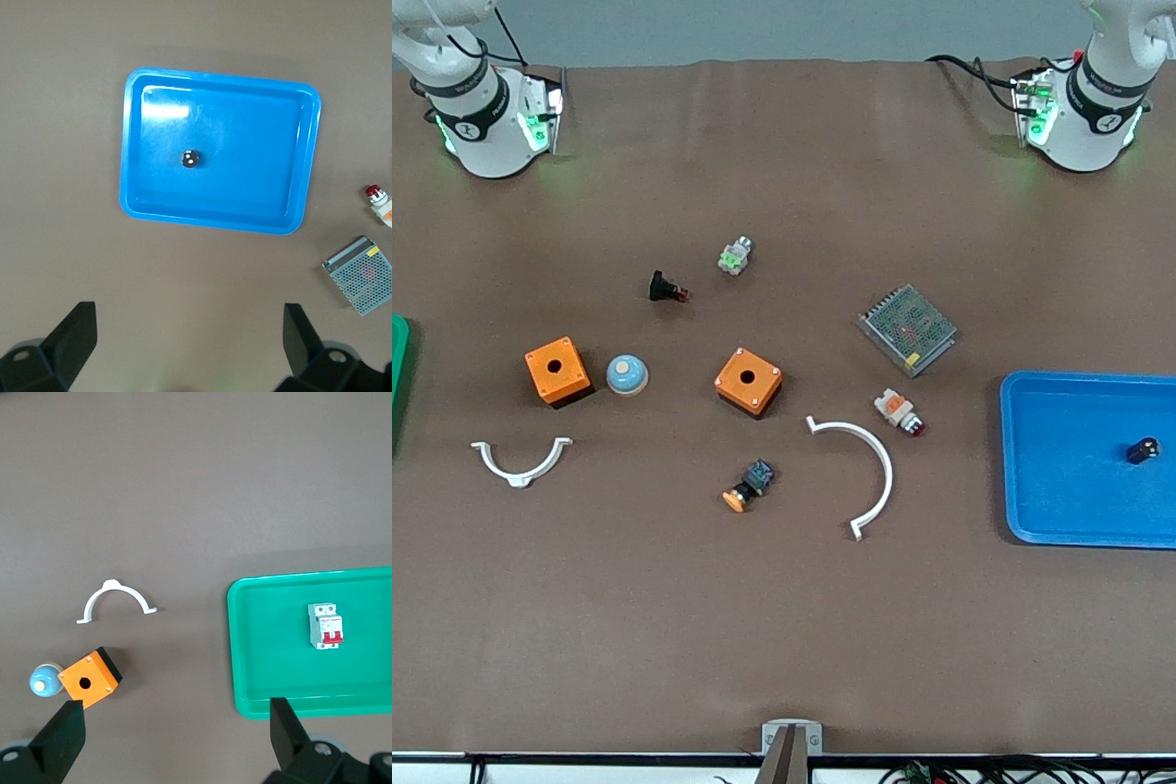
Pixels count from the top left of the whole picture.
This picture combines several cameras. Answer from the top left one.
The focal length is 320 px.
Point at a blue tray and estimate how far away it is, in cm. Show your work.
Position in the image: (214, 222)
Edge pixels: (122, 141), (312, 161)
Apparent size = √((312 - 122)² + (161 - 141)²) = 191 px
Real size ≈ 33.5 cm
Depth = focal length × real size / apparent size = 320 × 33.5 / 191 = 56.1 cm
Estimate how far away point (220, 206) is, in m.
0.603
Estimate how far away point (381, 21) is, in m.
0.532
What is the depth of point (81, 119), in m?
0.579
